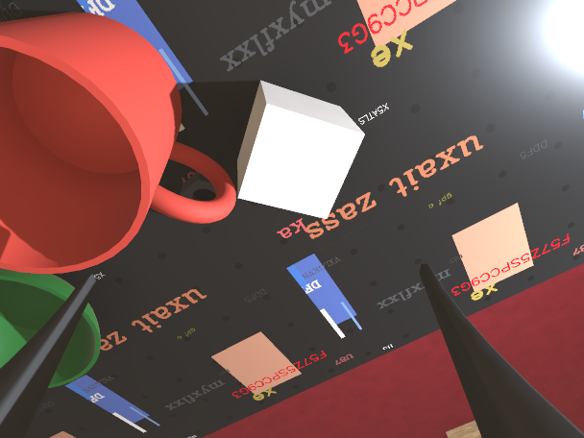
The camera is separated from the bowl at [24, 316] by 0.267 m.
The straight-line distance between the bowl at [24, 316] and the mug at [74, 146] is 0.145 m.
The actual distance between pixel [235, 123] and pixel [103, 357] is close to 0.228 m.
Of the mug at [74, 146] and the cube at [296, 152], nearest the camera position is the cube.
The depth of pixel [235, 123] is 0.218 m.
Of pixel [563, 356] and pixel [352, 331], the one with the larger depth is pixel [563, 356].
Pixel [95, 407] has a depth from the camera of 0.338 m.
